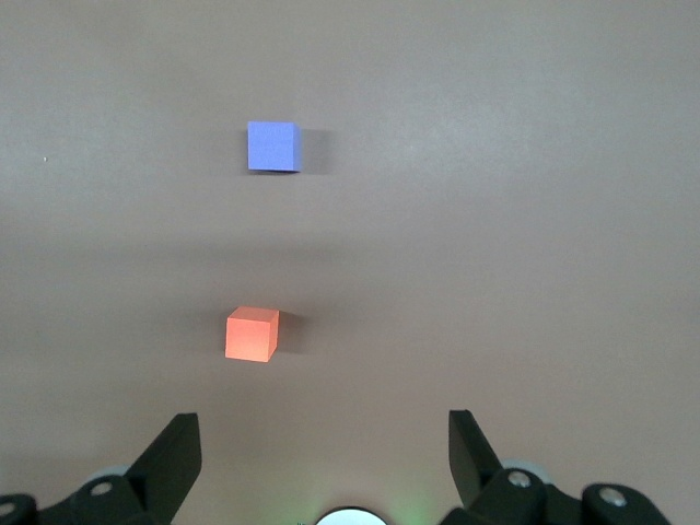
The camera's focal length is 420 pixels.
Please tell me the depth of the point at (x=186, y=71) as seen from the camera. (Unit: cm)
Approximately 58.8 cm.
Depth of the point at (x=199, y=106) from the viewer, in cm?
Approximately 59.6 cm.
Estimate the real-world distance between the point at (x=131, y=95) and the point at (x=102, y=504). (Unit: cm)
Approximately 63.4 cm.
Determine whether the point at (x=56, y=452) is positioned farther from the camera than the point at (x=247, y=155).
Yes.
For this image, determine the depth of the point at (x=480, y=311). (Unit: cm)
Approximately 63.6 cm.
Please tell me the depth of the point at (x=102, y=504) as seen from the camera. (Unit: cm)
Approximately 9.7 cm.
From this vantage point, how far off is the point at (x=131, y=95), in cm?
Approximately 59.6 cm.
